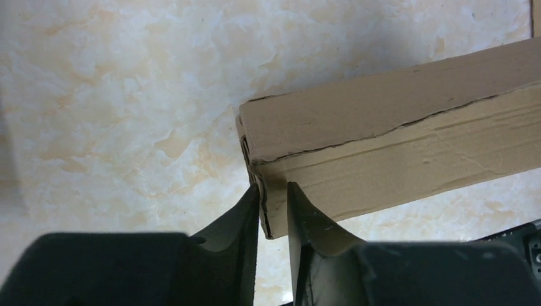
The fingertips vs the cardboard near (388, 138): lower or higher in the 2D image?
lower

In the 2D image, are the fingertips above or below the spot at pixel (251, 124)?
below

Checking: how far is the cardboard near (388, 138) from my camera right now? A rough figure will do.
~15 cm

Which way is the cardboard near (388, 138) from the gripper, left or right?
right

